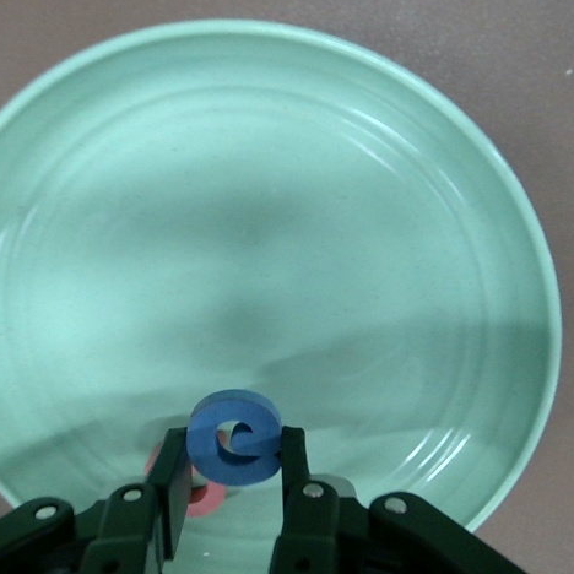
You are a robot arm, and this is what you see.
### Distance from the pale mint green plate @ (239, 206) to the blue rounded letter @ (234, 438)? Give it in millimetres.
It's about 74 millimetres.

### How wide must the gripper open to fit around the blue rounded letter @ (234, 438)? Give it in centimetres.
Something like 2.9 centimetres.

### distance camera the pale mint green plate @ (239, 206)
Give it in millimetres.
It's about 158 millimetres away.

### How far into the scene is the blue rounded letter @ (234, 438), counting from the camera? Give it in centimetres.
Roughly 14.8 centimetres from the viewpoint.

